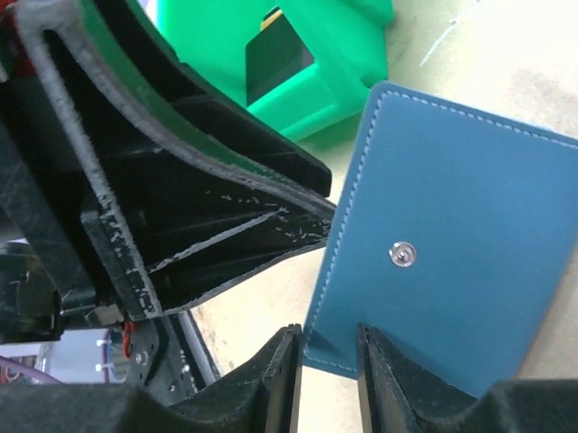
**For a grab at the centre of this view, which way would the grab be too far relative to the blue wallet, right or left?**
left

**If the arm jogs its gripper a bit to the left in the camera image, does that move it toward or away from the blue wallet?**
away from

